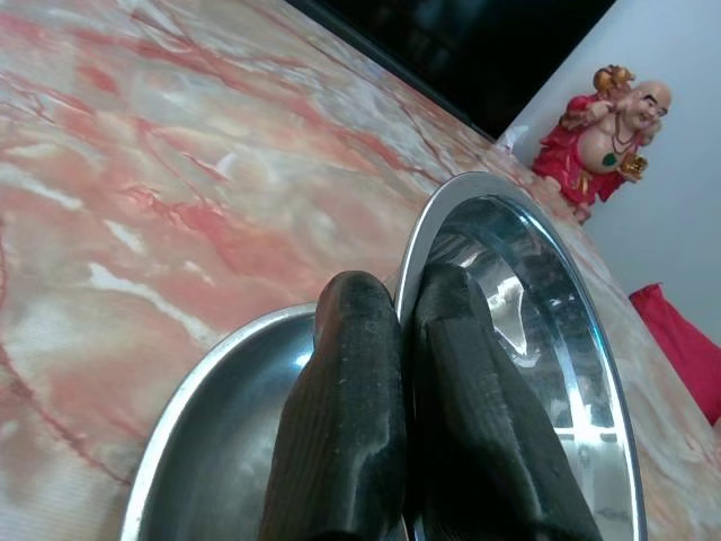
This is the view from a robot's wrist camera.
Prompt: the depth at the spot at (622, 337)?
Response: Looks like 506 mm.

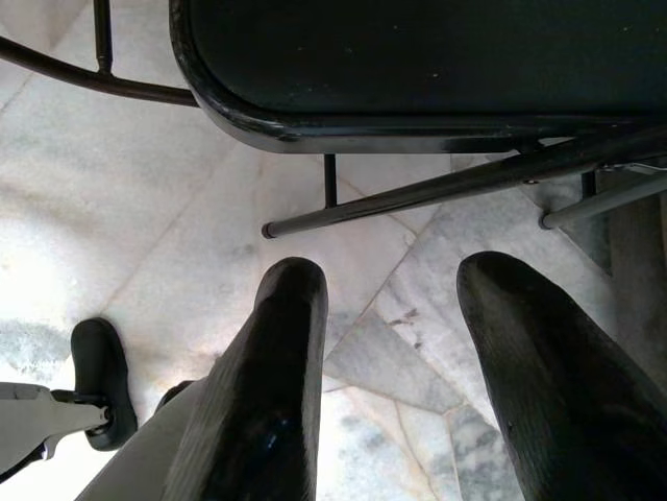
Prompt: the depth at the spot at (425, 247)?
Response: Looks like 673 mm.

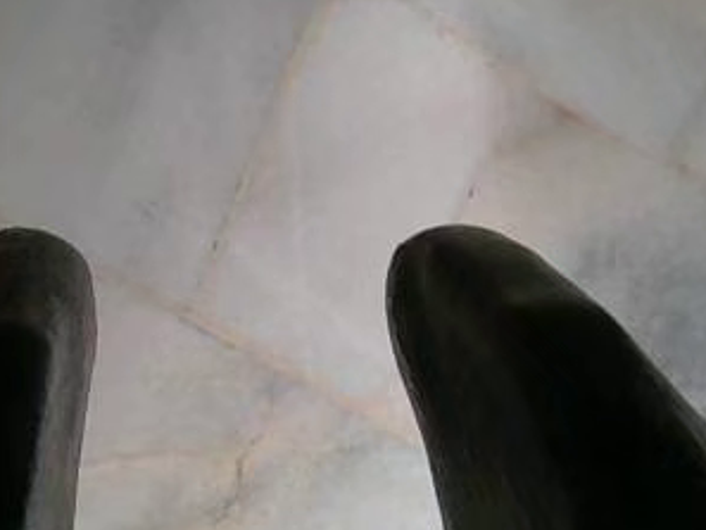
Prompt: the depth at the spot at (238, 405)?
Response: Looks like 650 mm.

